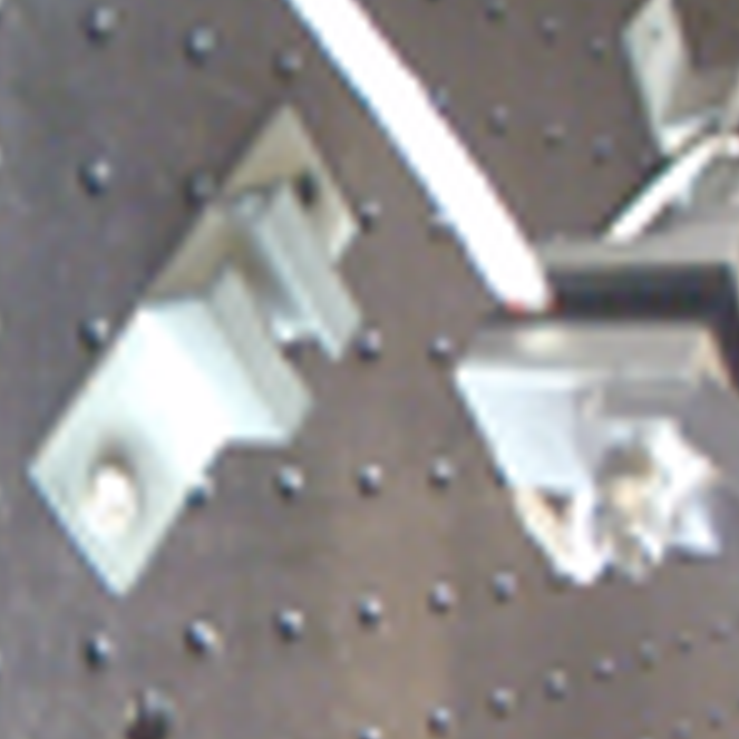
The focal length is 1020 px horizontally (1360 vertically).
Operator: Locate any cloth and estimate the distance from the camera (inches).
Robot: Can't see any cloth.
Operator: Give me the range from the camera to the fixture at [189, 393]. (in inches)
Robot: 8.4 inches.
Operator: What's the difference between how far the point at [422, 43] is and how far the point at [267, 277] is from the camera (inches)?
Robot: 2.1 inches.
